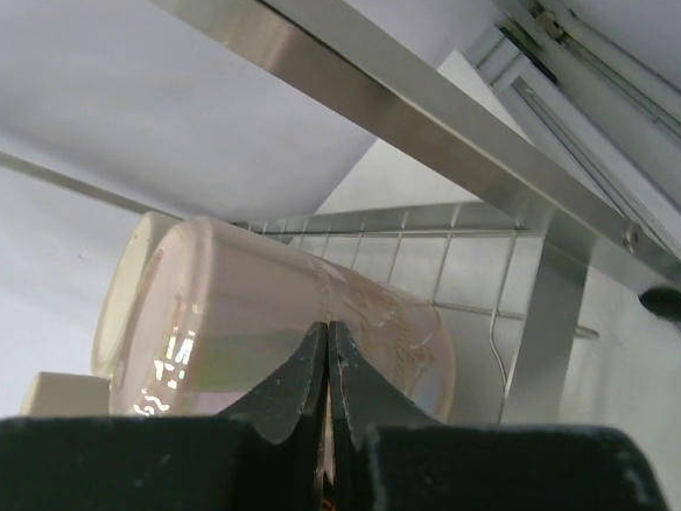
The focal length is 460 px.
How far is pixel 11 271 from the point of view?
1.556 ft

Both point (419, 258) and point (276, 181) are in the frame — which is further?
point (276, 181)

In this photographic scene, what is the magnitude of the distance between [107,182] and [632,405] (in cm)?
42.3

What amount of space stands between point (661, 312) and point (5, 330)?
64.2 centimetres

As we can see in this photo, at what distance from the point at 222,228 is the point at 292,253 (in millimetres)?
27

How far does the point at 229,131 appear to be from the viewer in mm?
397

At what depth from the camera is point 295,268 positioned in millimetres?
160

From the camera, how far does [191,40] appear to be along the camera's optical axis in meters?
0.34

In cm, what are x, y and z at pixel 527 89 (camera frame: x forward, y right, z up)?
(30.9, 12.6, 11.2)

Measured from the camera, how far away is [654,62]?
0.26 meters

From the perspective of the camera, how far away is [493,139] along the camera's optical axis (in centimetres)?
10.4

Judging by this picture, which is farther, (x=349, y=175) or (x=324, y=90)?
(x=349, y=175)

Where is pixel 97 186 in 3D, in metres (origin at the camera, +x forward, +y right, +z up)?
(0.415, -0.222, 0.063)

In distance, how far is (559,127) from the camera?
27.7 centimetres

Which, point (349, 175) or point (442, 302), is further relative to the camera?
point (349, 175)

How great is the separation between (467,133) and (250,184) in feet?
1.18

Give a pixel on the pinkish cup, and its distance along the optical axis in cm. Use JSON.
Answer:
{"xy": [259, 300], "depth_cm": 14.5}

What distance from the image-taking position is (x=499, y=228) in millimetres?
198
